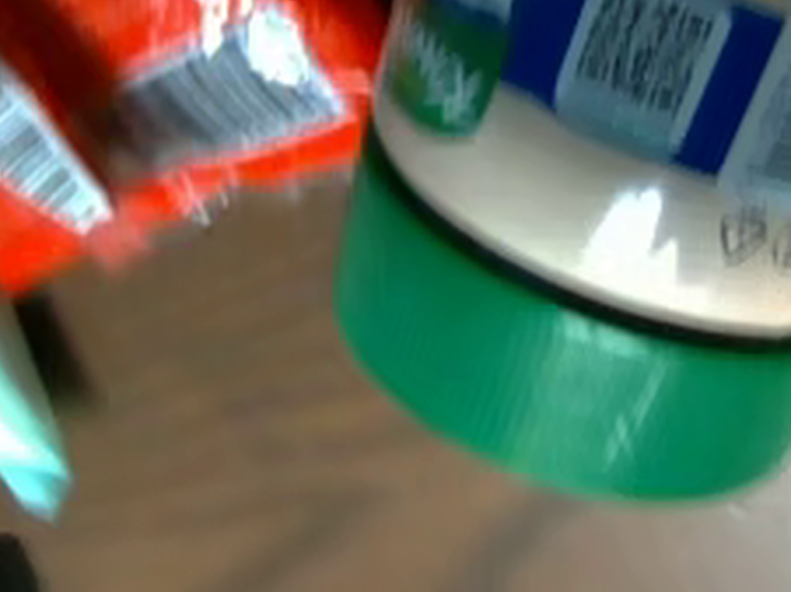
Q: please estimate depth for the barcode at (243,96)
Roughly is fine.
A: The barcode at (243,96) sits about 0.17 m away.
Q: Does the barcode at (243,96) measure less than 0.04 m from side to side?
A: Yep
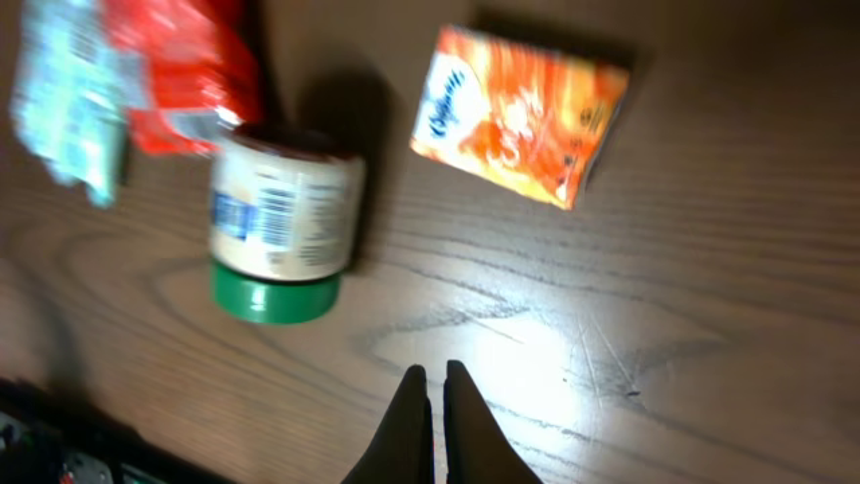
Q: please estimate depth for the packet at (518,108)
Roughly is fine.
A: The packet at (518,108) sits about 0.17 m away.
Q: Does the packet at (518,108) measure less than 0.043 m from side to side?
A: Nope
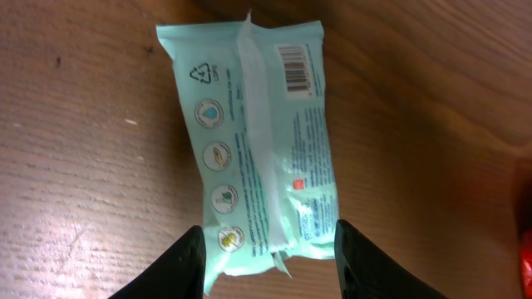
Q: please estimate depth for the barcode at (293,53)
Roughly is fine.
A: The barcode at (293,53) sits about 0.13 m away.
